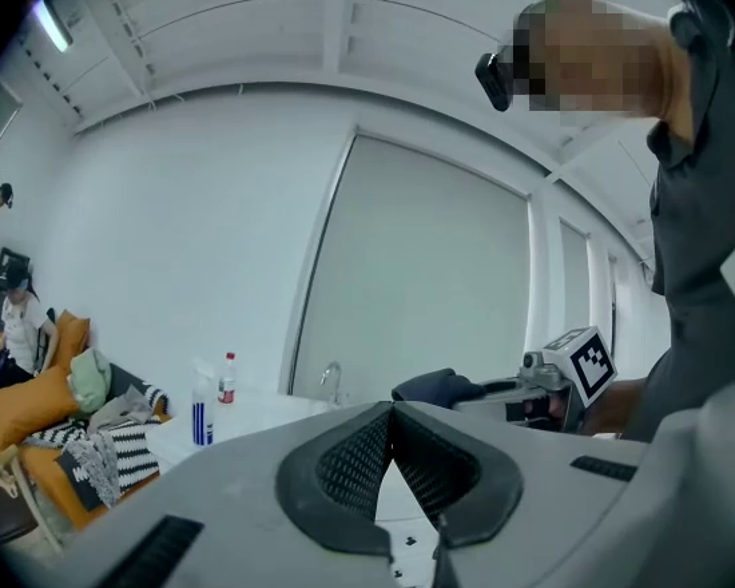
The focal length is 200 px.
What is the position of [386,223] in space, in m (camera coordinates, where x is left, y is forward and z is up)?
(-0.113, 1.182, 0.425)

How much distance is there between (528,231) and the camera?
1.346 meters

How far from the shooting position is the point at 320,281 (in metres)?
1.089

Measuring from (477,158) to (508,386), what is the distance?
5.544 feet

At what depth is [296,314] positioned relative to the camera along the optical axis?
3.154 feet

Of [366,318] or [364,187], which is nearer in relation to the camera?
[366,318]

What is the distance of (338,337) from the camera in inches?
41.46

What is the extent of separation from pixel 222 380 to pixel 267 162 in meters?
1.105

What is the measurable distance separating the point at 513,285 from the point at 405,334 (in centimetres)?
90.7

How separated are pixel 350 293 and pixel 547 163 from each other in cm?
184.0

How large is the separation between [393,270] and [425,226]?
0.372 metres

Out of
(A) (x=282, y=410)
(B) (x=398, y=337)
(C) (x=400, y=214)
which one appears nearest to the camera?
(A) (x=282, y=410)

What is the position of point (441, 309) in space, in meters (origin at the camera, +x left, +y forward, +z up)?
(-0.439, 1.143, -0.090)

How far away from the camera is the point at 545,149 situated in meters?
1.053

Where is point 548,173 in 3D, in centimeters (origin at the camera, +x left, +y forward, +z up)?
(-151.5, 119.9, 107.3)

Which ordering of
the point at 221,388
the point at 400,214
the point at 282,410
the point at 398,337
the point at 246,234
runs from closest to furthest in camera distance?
the point at 221,388, the point at 282,410, the point at 246,234, the point at 398,337, the point at 400,214

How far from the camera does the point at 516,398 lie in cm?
14.7

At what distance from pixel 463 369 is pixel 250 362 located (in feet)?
3.806

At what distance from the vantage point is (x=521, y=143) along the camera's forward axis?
41.69 inches

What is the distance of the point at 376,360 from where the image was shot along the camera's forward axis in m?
1.055

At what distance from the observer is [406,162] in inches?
50.41

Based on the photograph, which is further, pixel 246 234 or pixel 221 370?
pixel 246 234
